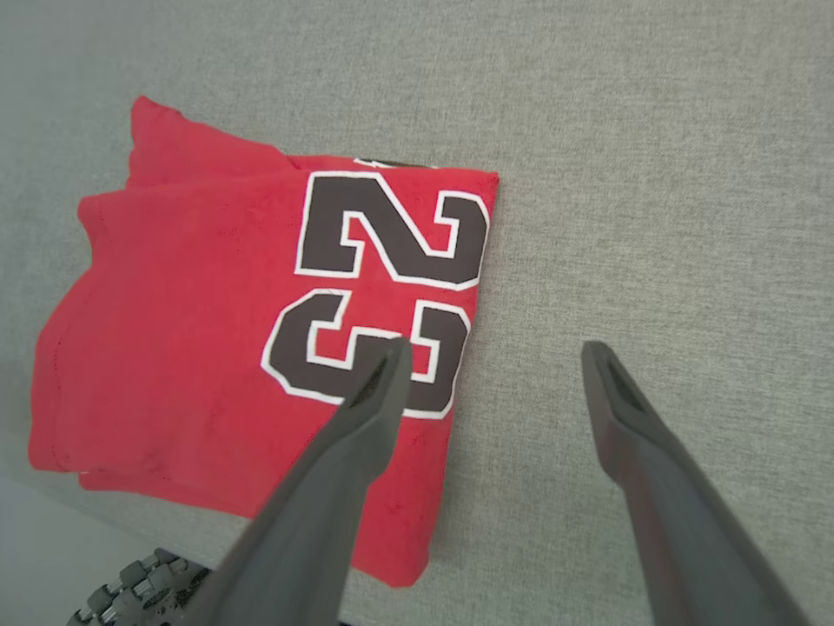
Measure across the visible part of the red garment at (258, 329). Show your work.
True size ≈ 16.3 cm
Endpoints: (220, 509), (295, 156)
Size in the image = √((295 - 220)² + (509 - 156)²) = 361 px
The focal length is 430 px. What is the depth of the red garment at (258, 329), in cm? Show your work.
Depth = focal length × true size / size in the image = 430 × 16.3 / 361 = 19.4 cm
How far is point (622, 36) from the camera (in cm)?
18.6
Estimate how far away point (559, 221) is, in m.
0.18
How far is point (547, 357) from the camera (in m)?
0.17
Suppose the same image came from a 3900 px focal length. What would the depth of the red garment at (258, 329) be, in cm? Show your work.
Depth = focal length × true size / size in the image = 3900 × 16.3 / 361 = 176.1 cm
